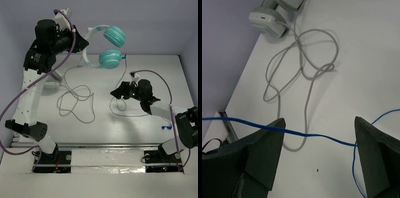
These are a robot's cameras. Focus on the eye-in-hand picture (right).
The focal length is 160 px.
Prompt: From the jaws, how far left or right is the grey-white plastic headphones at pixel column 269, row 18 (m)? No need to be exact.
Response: left by 0.14 m

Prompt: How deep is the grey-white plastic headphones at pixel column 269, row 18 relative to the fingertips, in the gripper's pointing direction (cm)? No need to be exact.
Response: 35 cm

